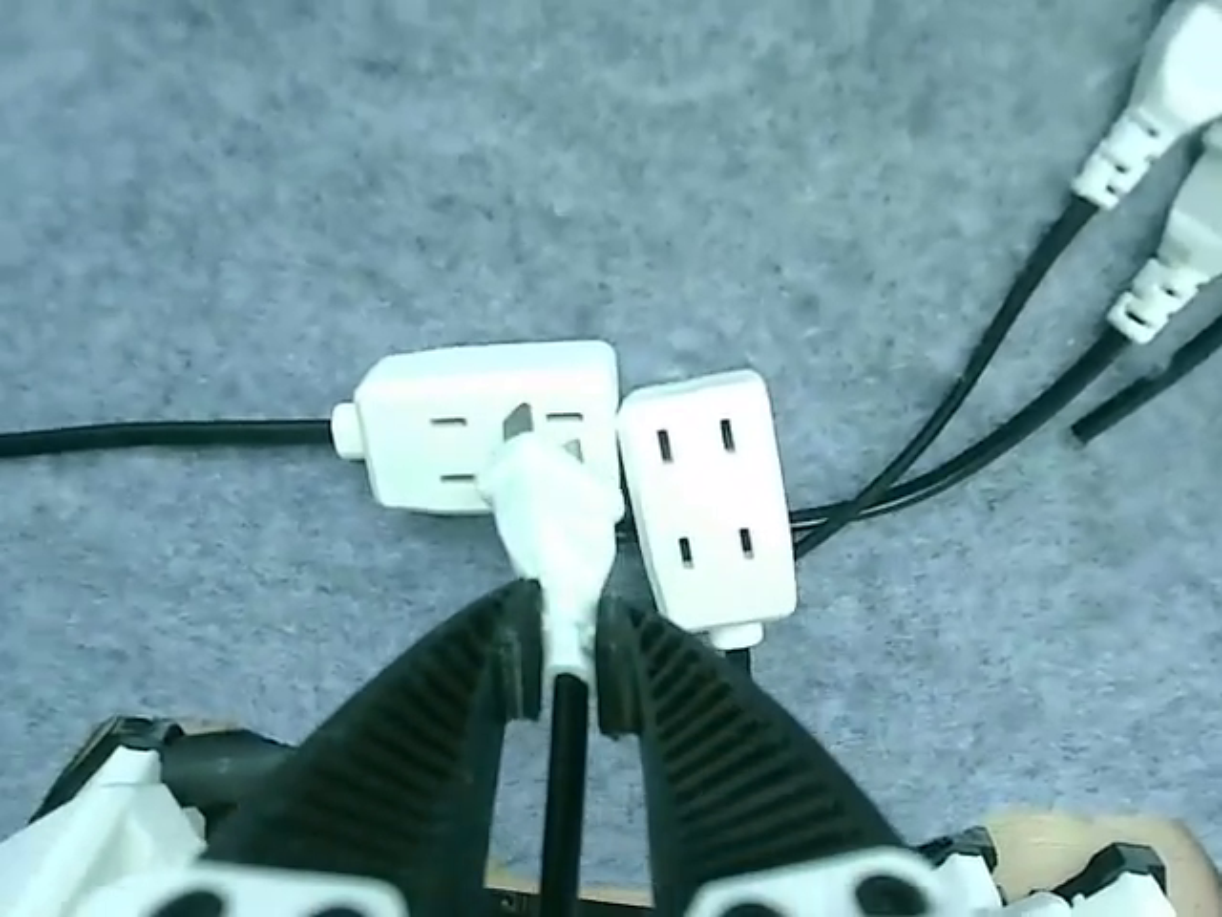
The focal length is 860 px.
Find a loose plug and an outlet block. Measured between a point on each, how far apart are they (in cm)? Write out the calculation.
Loose plug: pixel (1150, 115), depth ≈ 15.6 cm
Outlet block: pixel (451, 430), depth ≈ 16.2 cm
Offset across the image ≈ 13.9 cm
Depth offset = 16.2 - 15.6 = 0.6 cm
Straight-line distance = √(offset across the image² + depth offset²) = √(13.9² + 0.6²) = 13.9 cm
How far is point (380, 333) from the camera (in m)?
0.174
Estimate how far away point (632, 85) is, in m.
0.155
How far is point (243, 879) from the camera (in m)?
0.073
